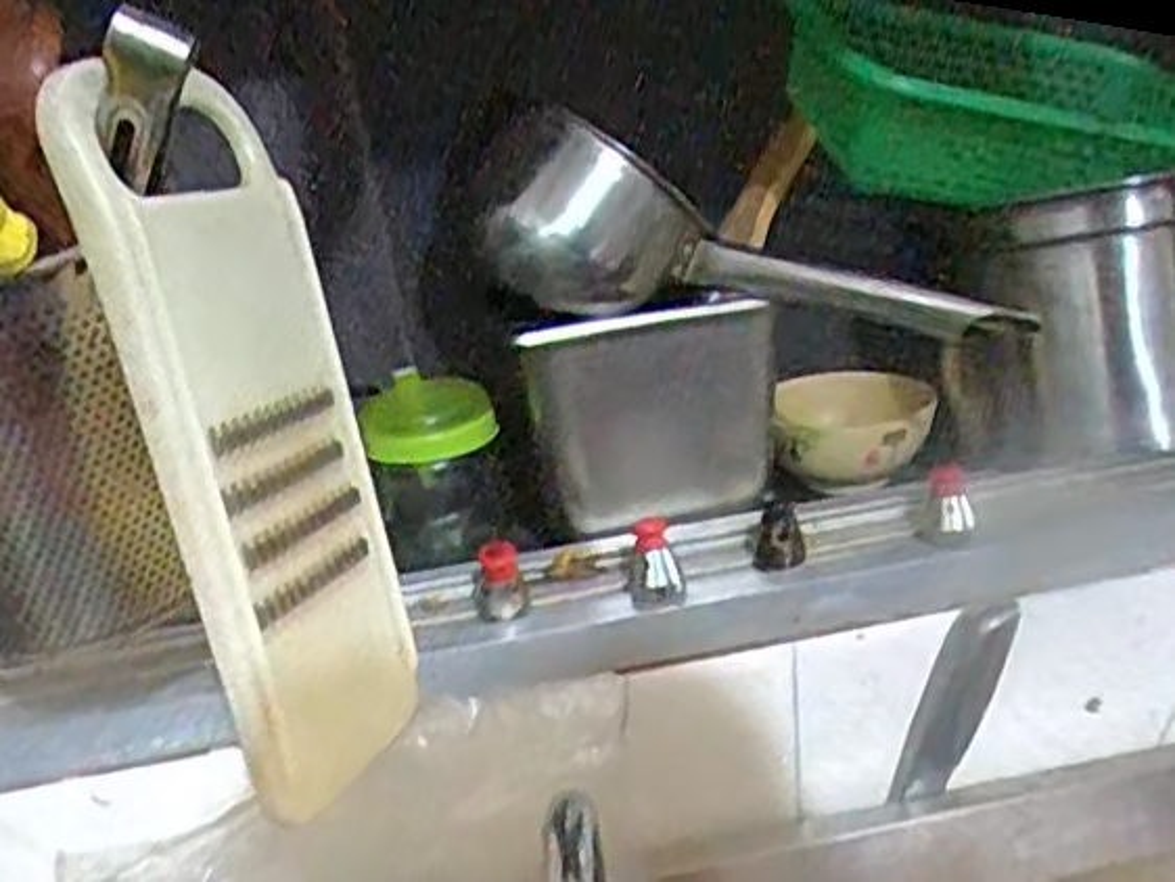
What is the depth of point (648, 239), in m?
0.554
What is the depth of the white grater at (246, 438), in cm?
41.6
